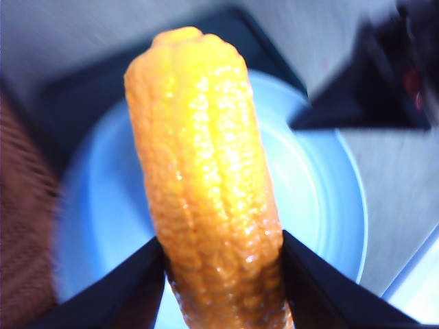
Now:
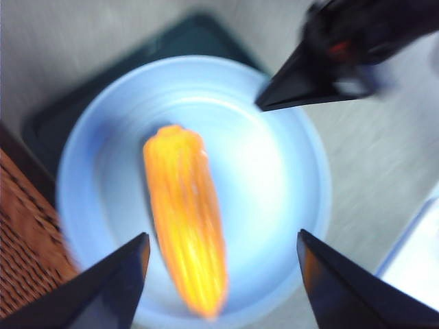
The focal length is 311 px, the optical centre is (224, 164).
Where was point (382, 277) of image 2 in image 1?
[393, 297]
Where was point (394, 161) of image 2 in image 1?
[415, 179]
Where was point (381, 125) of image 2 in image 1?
[406, 141]
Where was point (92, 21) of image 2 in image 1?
out of view
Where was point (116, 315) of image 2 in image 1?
on the gripper
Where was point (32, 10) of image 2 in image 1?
out of view
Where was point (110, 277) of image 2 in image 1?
on the gripper
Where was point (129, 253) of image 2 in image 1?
on the gripper
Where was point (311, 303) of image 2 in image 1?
on the gripper
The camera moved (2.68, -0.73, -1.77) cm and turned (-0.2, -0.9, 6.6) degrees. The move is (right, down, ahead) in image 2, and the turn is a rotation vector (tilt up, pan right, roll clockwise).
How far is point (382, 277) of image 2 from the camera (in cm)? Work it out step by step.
Same point in image 1: (393, 297)
Lens distortion: small
Without the rotation = (393, 297) rotated by (0.2, 0.9, -6.6) degrees = (413, 276)
Disparity in x = 413 - 382 = 31 px
Pixels from centre = 413 - 224 = 189 px
Depth = (focal length * move right - pixels from centre * move ahead) / disparity = (311 * 2.68 - 189 * (-1.77)) / 31 = (833.48 - (-334.53)) / 31 = 1168.01 / 31 = 37.7 cm
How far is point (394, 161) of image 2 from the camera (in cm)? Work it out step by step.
Same point in image 1: (415, 179)
Lens distortion: small
Without the rotation = (415, 179) rotated by (0.2, 0.9, -6.6) degrees = (422, 156)
Disparity in x = 422 - 394 = 28 px
Pixels from centre = 422 - 224 = 198 px
Depth = (focal length * move right - pixels from centre * move ahead) / disparity = (311 * 2.68 - 198 * (-1.77)) / 28 = (833.48 - (-350.46)) / 28 = 1183.94 / 28 = 42.3 cm
